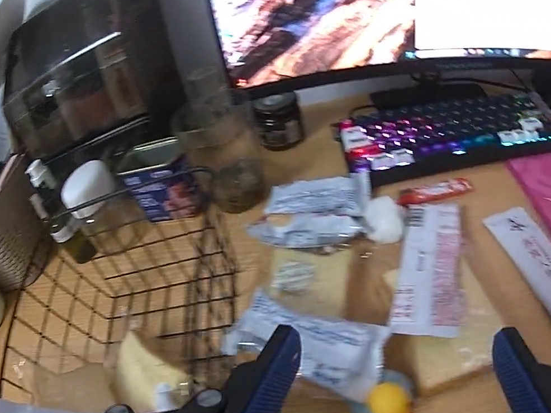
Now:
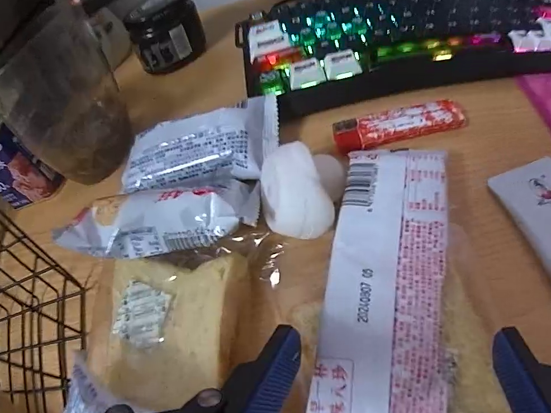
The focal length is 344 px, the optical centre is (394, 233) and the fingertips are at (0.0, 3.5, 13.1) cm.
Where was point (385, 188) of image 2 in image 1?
[429, 218]
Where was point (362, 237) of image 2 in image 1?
[418, 239]
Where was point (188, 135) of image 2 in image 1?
[318, 189]
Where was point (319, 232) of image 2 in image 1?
[397, 239]
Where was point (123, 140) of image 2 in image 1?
[263, 188]
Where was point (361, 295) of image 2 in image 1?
[419, 260]
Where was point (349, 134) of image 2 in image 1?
[408, 195]
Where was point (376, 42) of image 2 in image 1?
[420, 143]
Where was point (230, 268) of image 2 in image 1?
[351, 254]
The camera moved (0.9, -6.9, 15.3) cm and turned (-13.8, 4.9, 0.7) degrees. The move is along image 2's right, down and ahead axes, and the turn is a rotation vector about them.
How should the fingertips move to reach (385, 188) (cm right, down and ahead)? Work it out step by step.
Same point in image 1: (429, 218)
Lens distortion: small
With the camera's turn undone = (429, 218) rotated by (13.8, -4.9, -0.7) degrees = (399, 132)
Parallax in y = 132 - 188 = -56 px
Pixels from centre = 132 - 233 = -101 px
Depth = (focal length * move down - pixels from centre * move ahead) / parallax = (344 * (-6.9) - (-101) * 15.3) / (-56) = (-2373.6 - (-1545.3)) / (-56) = -828.3 / (-56) = 14.8 cm
Right of the camera = (x - centre x) * depth / focal length = (385 - 394) * 14.8 / 344 = -0.4 cm
Down from the camera = (y - centre y) * depth / focal length = (188 - 233) * 14.8 / 344 = -1.9 cm
Offset = (right, down, depth) - fingertips = (-0.4, -1.9, 14.8) - (0.0, 3.5, 13.1) = (-0.4, -5.4, 1.7) cm
Between the fingers? no
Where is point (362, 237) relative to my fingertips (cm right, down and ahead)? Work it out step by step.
Same point in image 1: (418, 239)
Lens distortion: small
With the camera's turn undone = (418, 239) rotated by (13.8, -4.9, -0.7) degrees = (388, 155)
Parallax in y = 155 - 237 = -82 px
Pixels from centre = 155 - 233 = -78 px
Depth = (focal length * move down - pixels from centre * move ahead) / parallax = (344 * (-6.9) - (-78) * 15.3) / (-82) = (-2373.6 - (-1193.4)) / (-82) = -1180.2 / (-82) = 14.4 cm
Right of the camera = (x - centre x) * depth / focal length = (362 - 394) * 14.4 / 344 = -1.3 cm
Down from the camera = (y - centre y) * depth / focal length = (237 - 233) * 14.4 / 344 = 0.2 cm
Offset = (right, down, depth) - fingertips = (-1.3, 0.2, 14.4) - (0.0, 3.5, 13.1) = (-1.3, -3.3, 1.3) cm
Between the fingers? no
